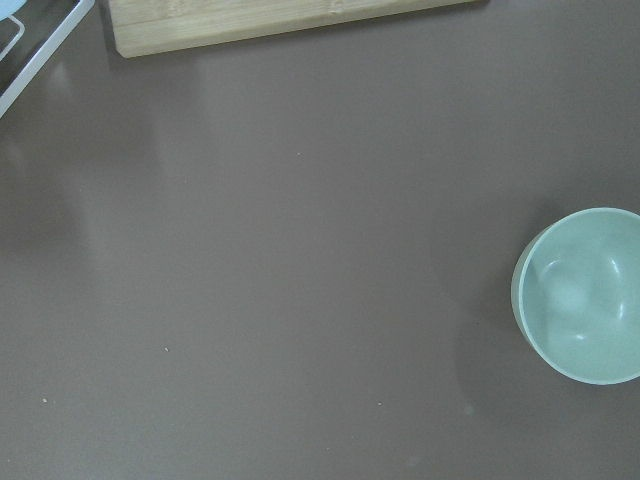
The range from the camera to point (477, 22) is 41 centimetres.
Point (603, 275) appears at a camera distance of 40 centimetres.
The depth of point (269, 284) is 40 centimetres.
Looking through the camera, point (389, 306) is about 40 centimetres away.
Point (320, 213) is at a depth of 40 centimetres.
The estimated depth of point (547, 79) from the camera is 41 centimetres.
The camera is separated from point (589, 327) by 40 centimetres.
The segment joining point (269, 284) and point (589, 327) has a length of 27 centimetres.
